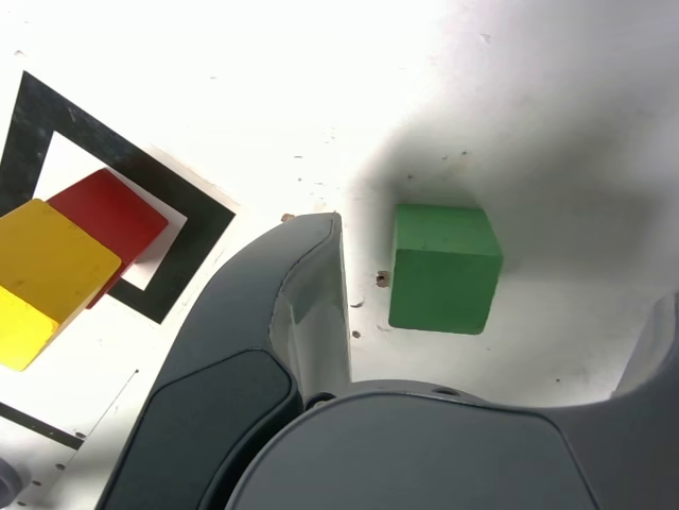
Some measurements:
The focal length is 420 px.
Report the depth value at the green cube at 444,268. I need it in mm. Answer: about 158 millimeters
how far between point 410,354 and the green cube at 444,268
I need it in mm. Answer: about 96 millimeters
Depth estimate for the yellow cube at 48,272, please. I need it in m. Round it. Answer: about 0.15 meters
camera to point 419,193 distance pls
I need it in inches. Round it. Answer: about 7 inches
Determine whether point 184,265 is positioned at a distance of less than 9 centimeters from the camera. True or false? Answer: false
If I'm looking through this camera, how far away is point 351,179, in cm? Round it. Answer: about 19 centimeters
